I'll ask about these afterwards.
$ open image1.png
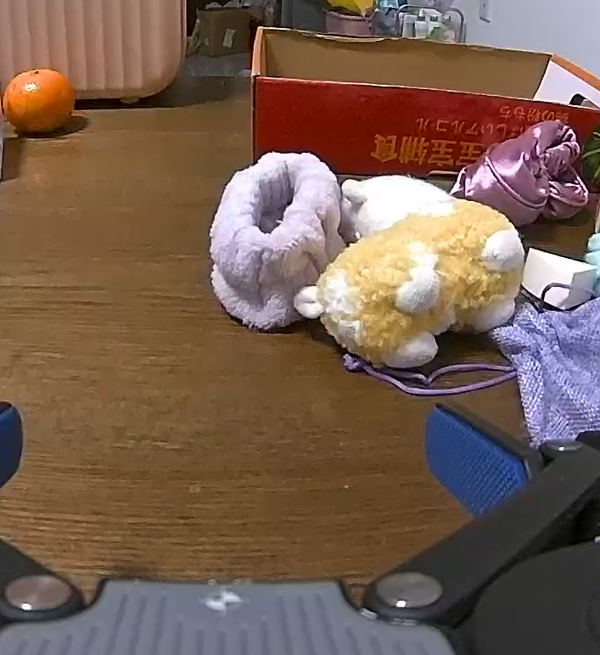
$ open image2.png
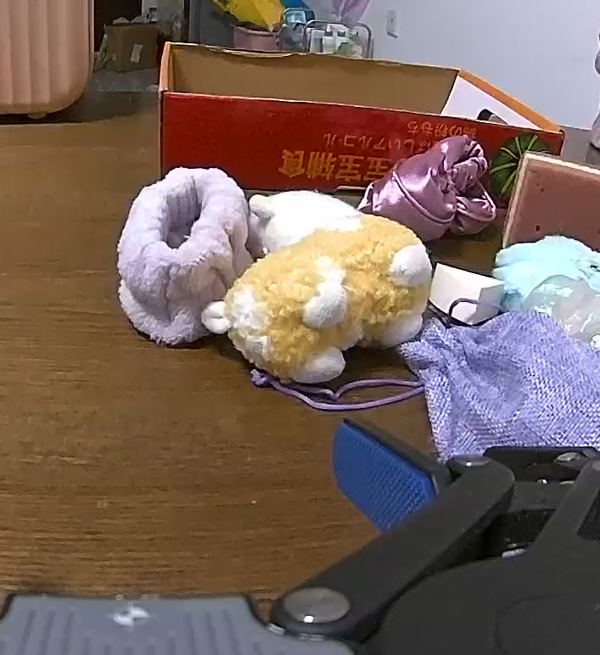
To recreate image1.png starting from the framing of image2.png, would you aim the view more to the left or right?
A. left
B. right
A.
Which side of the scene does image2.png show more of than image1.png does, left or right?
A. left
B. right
B.
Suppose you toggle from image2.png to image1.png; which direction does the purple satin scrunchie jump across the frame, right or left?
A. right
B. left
A.
